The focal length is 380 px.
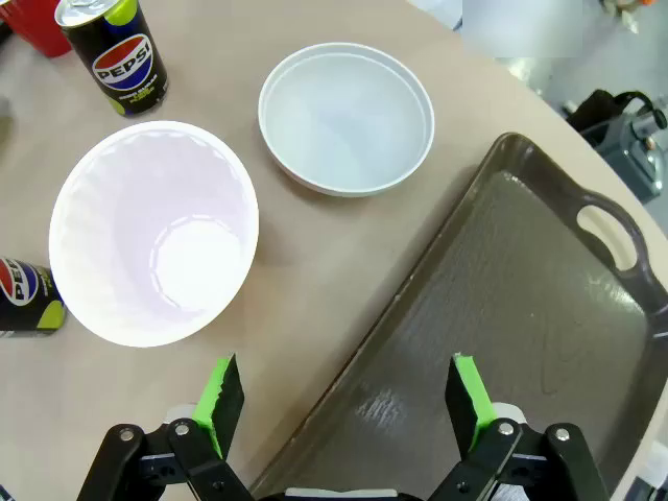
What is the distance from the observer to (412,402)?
24.6 cm

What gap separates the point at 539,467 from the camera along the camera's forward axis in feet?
0.266

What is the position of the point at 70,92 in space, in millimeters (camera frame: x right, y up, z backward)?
(-236, 146, -250)

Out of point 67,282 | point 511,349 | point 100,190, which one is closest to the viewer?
point 67,282

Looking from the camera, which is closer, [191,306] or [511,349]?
[191,306]

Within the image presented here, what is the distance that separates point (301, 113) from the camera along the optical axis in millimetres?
267

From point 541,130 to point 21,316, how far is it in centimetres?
43.5

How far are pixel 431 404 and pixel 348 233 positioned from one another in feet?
0.442

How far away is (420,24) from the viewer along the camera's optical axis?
30.9 cm

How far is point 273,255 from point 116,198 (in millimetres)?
113

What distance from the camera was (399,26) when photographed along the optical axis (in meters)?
0.305

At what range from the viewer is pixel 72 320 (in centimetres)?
22.6

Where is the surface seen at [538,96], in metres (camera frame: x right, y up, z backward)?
(0.197, 0.160, -0.315)

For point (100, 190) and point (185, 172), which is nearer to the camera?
point (100, 190)

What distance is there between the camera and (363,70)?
0.254 m

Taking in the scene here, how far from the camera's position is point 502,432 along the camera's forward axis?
3.38 inches

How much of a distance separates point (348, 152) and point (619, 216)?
0.792 ft

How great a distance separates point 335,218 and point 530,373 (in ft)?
0.630

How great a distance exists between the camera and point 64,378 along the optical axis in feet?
0.714

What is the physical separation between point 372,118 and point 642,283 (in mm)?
299

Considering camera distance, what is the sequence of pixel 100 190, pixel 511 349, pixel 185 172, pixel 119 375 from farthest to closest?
1. pixel 511 349
2. pixel 119 375
3. pixel 185 172
4. pixel 100 190

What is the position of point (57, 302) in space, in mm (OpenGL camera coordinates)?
(-195, -30, -211)

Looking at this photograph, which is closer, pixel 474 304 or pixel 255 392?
pixel 255 392
